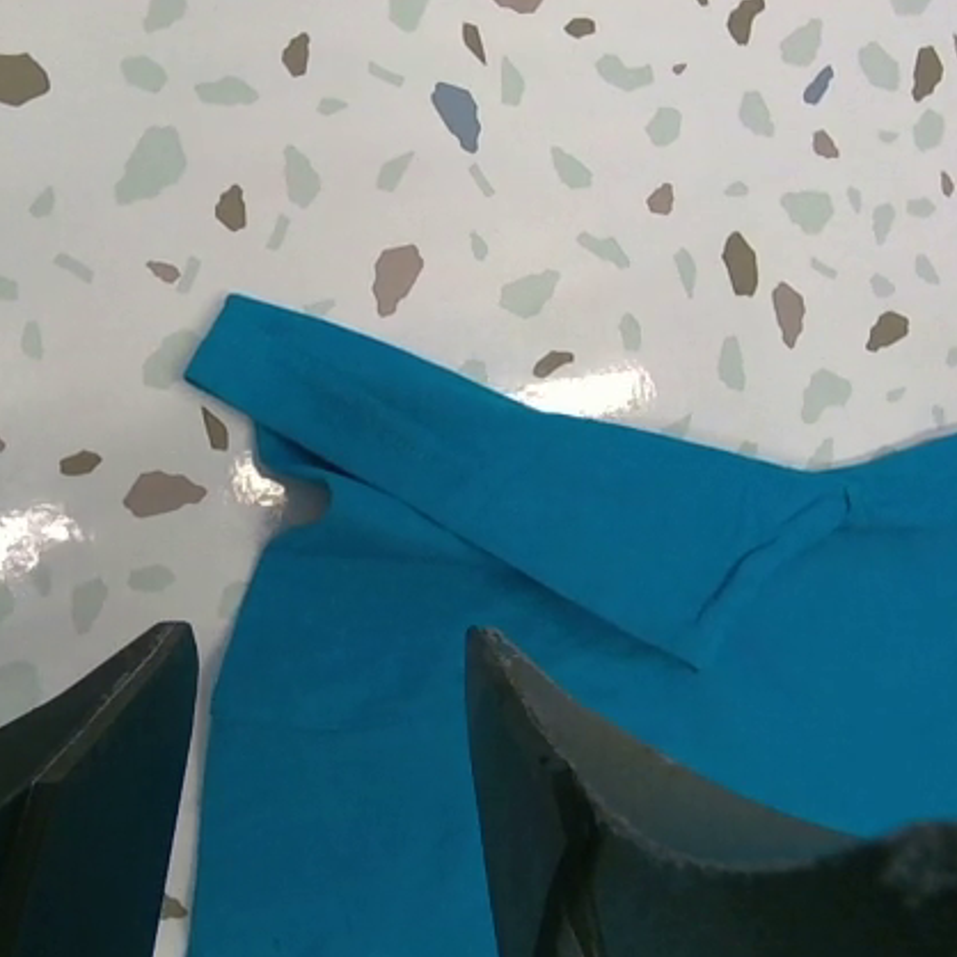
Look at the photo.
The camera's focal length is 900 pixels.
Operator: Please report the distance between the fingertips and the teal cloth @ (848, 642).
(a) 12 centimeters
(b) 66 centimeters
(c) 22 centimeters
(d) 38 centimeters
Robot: c
